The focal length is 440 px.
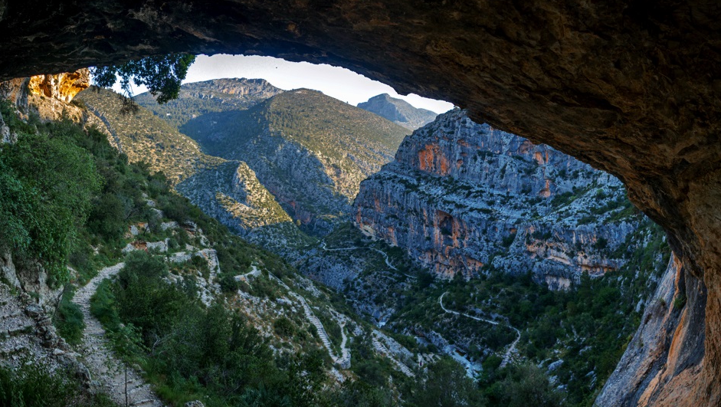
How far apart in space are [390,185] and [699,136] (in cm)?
7421

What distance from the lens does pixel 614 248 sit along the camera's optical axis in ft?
138

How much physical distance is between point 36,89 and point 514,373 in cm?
3606

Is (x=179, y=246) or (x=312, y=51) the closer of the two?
(x=312, y=51)

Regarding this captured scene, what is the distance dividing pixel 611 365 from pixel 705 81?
74.0ft

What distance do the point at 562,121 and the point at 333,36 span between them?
380cm

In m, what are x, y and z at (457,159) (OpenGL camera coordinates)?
(15.83, 7.15, -71.58)

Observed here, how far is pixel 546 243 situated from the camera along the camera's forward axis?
50574mm

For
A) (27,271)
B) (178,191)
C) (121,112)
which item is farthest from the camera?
(178,191)

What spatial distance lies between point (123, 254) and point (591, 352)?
30.6 meters

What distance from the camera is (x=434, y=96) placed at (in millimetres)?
8073

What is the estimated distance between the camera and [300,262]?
238 ft

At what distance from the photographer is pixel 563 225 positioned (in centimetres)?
4807

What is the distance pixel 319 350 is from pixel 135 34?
22.4 meters

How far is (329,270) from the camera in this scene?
235ft

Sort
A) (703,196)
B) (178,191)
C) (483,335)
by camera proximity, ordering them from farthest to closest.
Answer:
1. (178,191)
2. (483,335)
3. (703,196)

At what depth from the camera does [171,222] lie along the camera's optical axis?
97.3 ft

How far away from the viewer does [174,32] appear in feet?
22.3

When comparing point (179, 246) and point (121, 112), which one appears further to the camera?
point (179, 246)

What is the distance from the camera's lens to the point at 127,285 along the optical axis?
16.6 metres

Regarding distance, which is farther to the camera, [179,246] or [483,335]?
[483,335]

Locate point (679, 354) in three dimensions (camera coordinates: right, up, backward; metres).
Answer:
(7.86, -3.73, -10.76)

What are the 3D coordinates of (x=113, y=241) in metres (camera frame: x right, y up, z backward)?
(-11.70, -1.82, -20.73)
